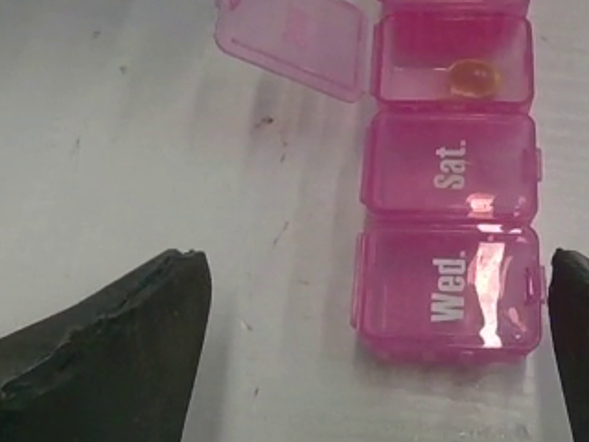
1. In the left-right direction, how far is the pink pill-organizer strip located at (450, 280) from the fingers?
Should be 16 mm right.
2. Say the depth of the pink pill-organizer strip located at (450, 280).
Roughly 152 mm.
